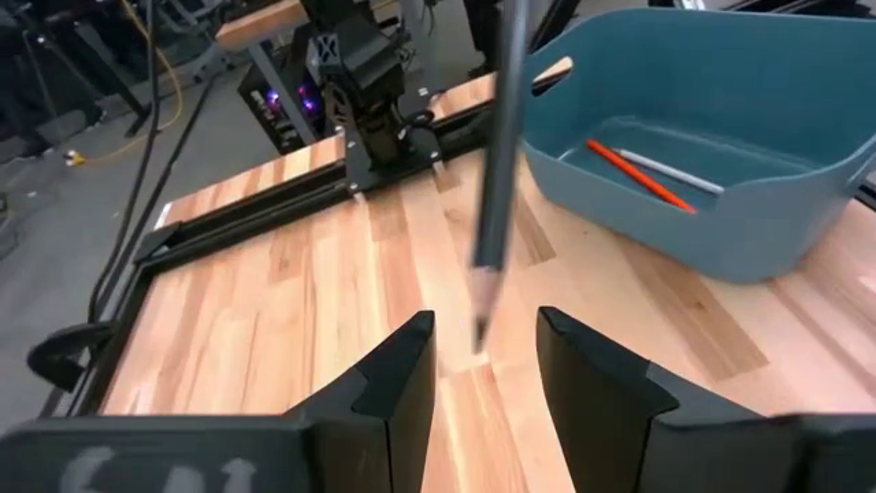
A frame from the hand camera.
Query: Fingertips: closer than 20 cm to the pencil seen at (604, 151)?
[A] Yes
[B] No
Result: B
